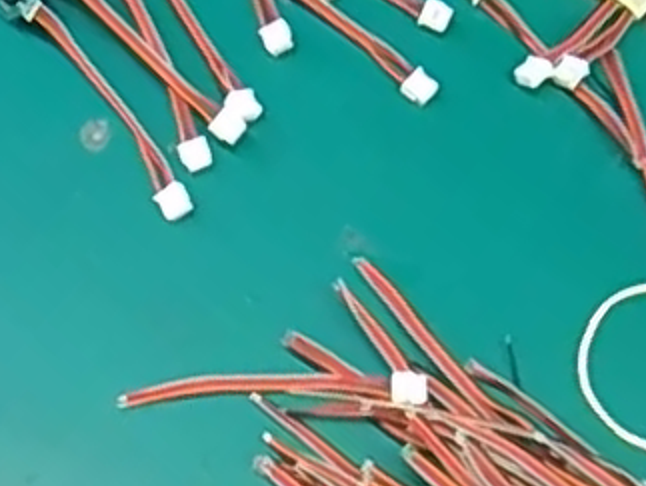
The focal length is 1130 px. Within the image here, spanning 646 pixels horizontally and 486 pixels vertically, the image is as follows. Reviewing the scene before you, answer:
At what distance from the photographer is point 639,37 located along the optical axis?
329 mm

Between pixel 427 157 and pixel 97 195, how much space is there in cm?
9.1

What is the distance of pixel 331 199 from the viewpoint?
30.4cm

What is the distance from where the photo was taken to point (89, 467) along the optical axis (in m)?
0.274

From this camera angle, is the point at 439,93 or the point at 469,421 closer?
the point at 469,421

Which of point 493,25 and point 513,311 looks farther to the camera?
point 493,25

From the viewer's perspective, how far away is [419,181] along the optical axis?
0.309 meters

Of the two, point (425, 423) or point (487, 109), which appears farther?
point (487, 109)

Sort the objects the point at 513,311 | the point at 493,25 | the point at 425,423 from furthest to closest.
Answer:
1. the point at 493,25
2. the point at 513,311
3. the point at 425,423

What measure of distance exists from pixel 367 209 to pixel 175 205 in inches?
2.03

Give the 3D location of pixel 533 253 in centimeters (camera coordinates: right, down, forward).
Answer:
(5.6, 0.3, 30.2)

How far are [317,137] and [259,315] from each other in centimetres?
5.5

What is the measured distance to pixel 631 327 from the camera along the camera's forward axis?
0.966ft

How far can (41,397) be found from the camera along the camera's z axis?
0.280 metres

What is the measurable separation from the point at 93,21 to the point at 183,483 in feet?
0.437

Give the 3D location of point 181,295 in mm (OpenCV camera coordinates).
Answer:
(-37, 13, 291)

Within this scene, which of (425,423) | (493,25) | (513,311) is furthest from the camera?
(493,25)

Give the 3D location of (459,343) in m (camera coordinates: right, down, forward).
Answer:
(0.034, 0.025, 0.288)

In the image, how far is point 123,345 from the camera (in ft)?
0.938

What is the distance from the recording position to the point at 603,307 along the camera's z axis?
296 millimetres

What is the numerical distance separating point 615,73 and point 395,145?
0.067 metres

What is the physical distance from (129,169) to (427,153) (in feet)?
0.269

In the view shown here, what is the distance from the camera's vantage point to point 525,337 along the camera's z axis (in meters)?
0.291
